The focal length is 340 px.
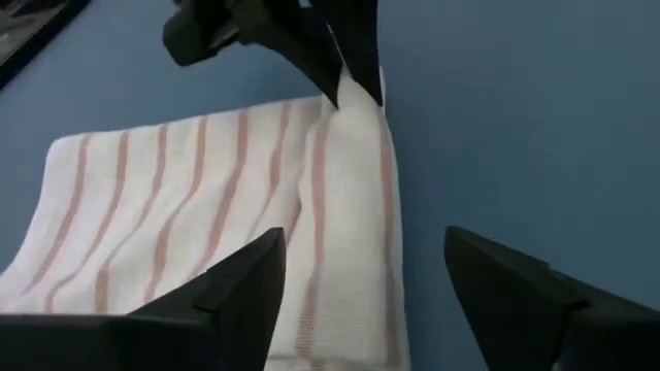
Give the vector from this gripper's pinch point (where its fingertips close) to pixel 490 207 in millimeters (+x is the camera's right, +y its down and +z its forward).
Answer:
(66, -10, 52)

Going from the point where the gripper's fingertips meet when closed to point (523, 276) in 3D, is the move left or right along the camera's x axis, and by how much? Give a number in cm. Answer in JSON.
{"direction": "right", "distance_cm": 2.9}

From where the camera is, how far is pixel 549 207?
0.506 feet

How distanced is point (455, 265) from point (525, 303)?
0.030 meters

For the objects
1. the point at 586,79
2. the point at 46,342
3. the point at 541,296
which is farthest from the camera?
the point at 586,79

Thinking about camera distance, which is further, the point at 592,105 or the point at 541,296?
the point at 592,105

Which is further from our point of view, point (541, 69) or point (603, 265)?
point (541, 69)

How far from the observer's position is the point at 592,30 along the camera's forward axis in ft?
0.685

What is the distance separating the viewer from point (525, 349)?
6.7 centimetres

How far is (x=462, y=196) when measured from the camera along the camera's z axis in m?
0.169

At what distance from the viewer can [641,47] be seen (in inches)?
7.53

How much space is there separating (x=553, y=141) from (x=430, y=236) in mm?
82

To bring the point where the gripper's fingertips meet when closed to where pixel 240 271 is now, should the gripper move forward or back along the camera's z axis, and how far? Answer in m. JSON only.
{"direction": "back", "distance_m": 0.036}

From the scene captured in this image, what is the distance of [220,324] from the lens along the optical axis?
2.41 inches

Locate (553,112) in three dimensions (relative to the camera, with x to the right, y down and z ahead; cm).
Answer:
(12.1, -4.2, 18.2)

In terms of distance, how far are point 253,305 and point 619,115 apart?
0.662 ft

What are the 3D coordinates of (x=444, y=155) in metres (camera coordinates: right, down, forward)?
(0.062, -0.019, 0.185)

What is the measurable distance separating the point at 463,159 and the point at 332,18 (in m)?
0.103

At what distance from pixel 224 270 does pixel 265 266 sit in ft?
0.039

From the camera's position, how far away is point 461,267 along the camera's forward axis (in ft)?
0.305

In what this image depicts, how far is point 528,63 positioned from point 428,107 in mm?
68

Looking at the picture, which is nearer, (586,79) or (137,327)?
(137,327)

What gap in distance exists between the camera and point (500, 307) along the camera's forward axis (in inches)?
2.94

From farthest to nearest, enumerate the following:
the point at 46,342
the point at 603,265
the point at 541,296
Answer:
the point at 603,265 → the point at 541,296 → the point at 46,342

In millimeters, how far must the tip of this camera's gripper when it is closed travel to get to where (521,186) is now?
101

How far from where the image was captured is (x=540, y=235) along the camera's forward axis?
14.9 cm

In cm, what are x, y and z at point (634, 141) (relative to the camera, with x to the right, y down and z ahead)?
(14.7, -2.3, 16.1)
